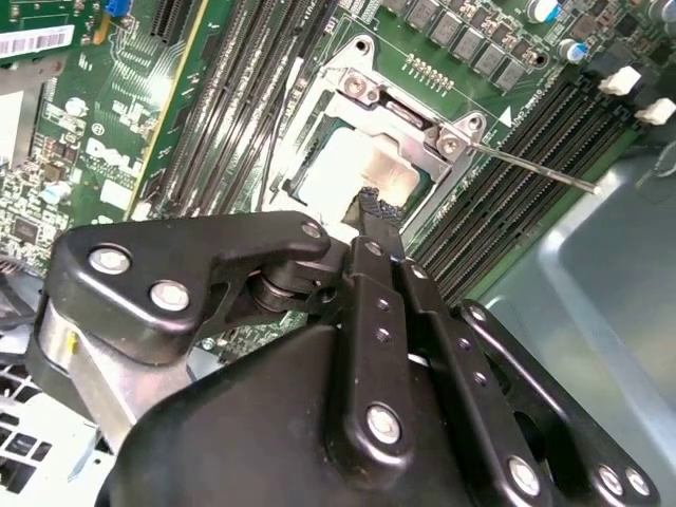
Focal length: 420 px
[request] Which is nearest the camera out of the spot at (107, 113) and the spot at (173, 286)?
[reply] The spot at (173, 286) is in front.
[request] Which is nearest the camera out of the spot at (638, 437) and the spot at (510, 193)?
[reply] The spot at (638, 437) is in front.
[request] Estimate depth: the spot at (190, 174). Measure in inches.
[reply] Estimated at 7.4 inches.
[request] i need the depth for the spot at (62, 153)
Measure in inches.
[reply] The spot at (62, 153) sits about 7.4 inches away.
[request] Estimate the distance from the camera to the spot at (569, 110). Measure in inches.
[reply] It's 6.6 inches away.
